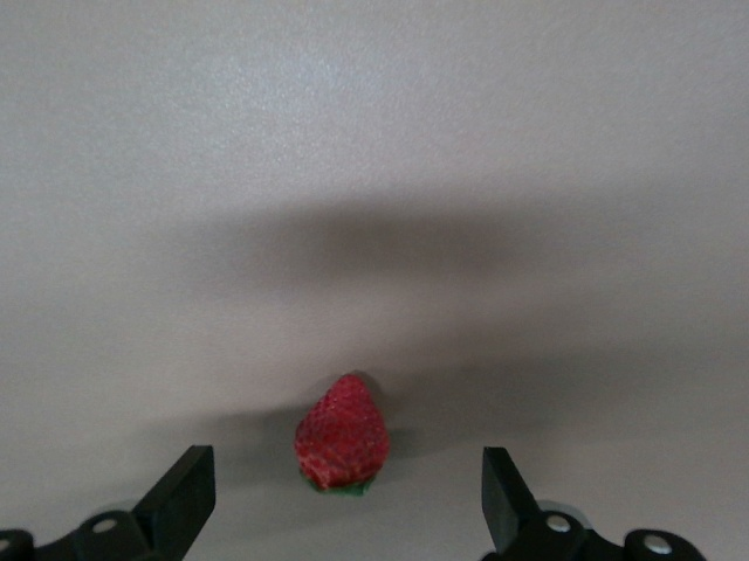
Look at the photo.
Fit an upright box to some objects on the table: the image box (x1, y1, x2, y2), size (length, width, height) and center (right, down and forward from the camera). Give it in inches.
- red strawberry: [294, 373, 390, 494]; [1.2, 1.2, 1.0]; [-0.4, 2.1, 6.2] in

